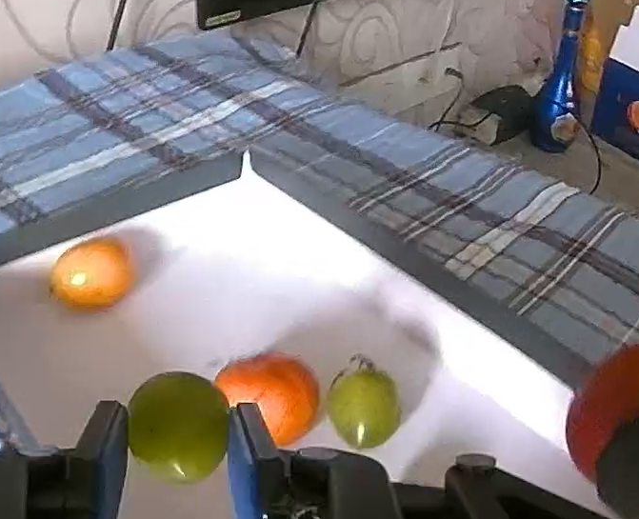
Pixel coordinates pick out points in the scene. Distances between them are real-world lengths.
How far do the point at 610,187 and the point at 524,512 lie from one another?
1.264m

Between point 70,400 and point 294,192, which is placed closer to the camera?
point 70,400

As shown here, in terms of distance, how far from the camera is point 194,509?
237mm

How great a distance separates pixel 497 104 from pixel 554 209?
95.7 centimetres

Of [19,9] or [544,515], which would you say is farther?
[19,9]

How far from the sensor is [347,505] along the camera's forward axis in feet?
0.305

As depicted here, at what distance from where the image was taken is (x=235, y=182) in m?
0.372

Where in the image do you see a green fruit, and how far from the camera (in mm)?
(178,438), 152 mm

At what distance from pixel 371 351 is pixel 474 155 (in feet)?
0.707

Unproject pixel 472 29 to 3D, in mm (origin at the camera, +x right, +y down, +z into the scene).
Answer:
(286, -405, 1215)

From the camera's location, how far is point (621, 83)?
130.1 centimetres

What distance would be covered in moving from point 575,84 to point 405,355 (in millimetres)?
1111

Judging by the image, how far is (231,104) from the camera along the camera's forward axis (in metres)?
0.501

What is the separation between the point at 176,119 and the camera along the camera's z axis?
48.3 centimetres

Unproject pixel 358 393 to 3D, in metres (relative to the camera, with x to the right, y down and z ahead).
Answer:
(0.015, 0.048, 0.253)

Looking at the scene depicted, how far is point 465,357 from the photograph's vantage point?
296 mm

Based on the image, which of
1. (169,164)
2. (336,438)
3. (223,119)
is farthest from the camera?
(223,119)

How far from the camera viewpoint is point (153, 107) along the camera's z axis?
49.3 centimetres
